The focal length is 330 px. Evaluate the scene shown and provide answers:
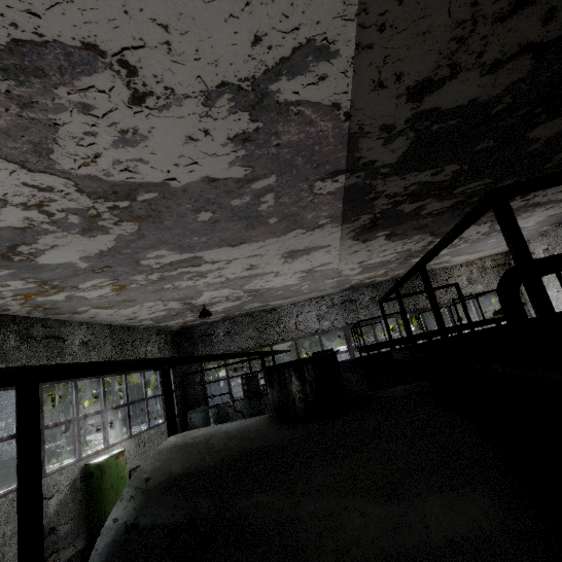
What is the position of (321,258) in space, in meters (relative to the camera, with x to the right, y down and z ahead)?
(1.29, -0.71, 10.30)

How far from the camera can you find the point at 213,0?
2.45 m

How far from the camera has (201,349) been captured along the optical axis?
18.2 m

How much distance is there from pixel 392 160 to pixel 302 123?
6.72 feet

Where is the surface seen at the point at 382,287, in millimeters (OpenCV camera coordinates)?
(5392, 328, 17318)

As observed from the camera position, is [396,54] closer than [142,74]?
No

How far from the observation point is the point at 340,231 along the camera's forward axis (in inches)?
320

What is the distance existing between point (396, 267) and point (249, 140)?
11607mm

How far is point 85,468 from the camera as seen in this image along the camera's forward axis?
1027 centimetres

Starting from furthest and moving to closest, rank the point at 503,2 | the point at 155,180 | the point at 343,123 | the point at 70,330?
the point at 70,330 → the point at 155,180 → the point at 343,123 → the point at 503,2

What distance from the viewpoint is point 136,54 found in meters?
2.74

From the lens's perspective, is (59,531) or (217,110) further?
(59,531)

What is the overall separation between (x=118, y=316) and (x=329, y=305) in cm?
1009

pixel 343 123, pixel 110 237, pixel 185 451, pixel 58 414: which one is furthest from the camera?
pixel 58 414

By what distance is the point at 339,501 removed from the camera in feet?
6.34

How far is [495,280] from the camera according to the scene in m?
16.5

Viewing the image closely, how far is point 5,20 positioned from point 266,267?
7.81 metres

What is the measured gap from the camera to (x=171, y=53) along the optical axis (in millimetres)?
2789

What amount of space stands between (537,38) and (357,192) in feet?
10.6

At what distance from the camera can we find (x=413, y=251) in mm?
12057

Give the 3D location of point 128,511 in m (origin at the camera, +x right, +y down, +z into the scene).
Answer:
(-1.01, 1.53, 2.27)

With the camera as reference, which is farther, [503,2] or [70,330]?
[70,330]

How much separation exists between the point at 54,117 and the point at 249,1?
2152mm
